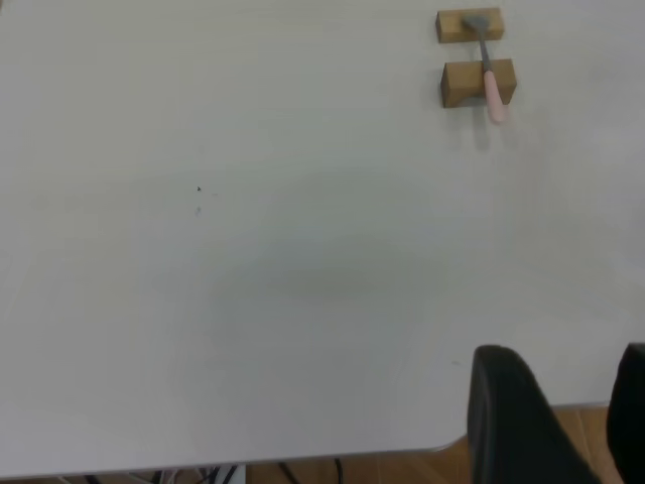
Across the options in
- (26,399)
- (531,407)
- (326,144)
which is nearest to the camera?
(531,407)

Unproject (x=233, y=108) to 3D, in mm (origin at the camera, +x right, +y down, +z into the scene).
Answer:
(-93, -137, 598)

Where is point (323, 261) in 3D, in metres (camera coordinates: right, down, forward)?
(-0.005, 0.010, 0.523)

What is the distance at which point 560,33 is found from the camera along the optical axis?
62.7 cm

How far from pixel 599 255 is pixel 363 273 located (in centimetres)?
19.7

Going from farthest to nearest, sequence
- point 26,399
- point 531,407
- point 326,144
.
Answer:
1. point 326,144
2. point 26,399
3. point 531,407

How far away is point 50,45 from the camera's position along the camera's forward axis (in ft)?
2.100

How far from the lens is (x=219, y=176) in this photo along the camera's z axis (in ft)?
1.850

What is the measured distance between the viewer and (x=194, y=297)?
0.512 metres

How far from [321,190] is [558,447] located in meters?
0.473

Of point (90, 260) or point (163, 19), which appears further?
point (163, 19)

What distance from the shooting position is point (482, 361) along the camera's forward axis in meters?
0.121

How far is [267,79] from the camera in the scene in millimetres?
613

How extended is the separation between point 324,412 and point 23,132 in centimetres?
39.0

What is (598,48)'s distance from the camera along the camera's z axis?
0.618 m

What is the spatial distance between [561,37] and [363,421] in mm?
432

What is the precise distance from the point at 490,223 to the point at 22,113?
1.489ft

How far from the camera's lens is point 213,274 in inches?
20.52

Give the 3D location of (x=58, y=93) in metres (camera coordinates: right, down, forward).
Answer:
(-0.265, -0.154, 0.612)

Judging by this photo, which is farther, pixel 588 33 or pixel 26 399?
pixel 588 33

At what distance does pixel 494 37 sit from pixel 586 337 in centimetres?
31.5

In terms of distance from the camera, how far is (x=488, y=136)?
575 millimetres

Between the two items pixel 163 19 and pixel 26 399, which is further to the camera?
pixel 163 19
